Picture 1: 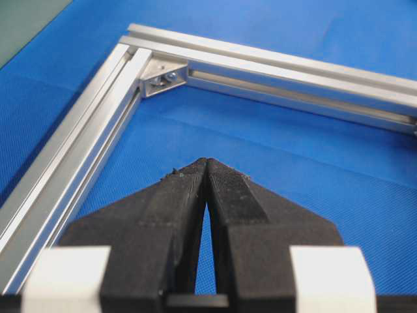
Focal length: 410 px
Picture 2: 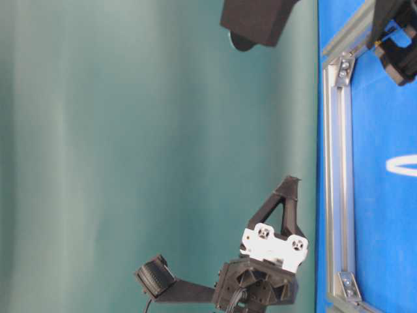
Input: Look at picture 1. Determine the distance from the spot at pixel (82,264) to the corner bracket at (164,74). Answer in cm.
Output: I'd say 26.2 centimeters.
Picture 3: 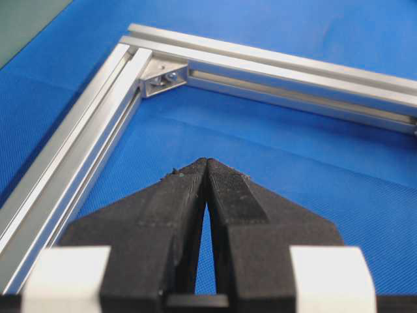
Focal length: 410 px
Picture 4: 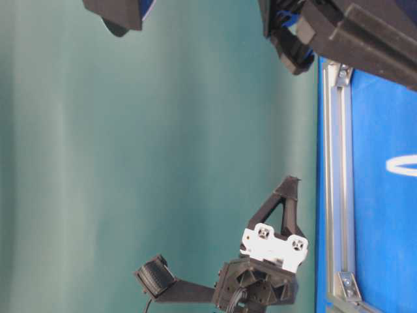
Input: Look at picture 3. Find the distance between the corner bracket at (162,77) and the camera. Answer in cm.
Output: Somewhere near 32.0 centimeters.
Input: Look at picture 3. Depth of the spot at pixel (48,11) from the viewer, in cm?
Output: Roughly 38.7 centimeters.
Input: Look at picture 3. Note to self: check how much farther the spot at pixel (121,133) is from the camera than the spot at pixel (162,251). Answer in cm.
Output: Just about 22.9 centimeters.
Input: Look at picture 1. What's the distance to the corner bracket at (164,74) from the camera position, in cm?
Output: 31.6 centimeters from the camera.
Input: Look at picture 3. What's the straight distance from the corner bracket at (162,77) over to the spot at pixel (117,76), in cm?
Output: Straight line: 3.5 centimeters.
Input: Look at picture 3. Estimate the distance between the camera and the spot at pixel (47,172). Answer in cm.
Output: Roughly 24.8 centimeters from the viewpoint.
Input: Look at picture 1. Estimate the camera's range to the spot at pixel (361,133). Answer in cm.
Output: The depth is 30.7 centimeters.
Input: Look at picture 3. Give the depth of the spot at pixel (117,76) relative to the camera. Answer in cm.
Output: I'd estimate 31.4 centimeters.
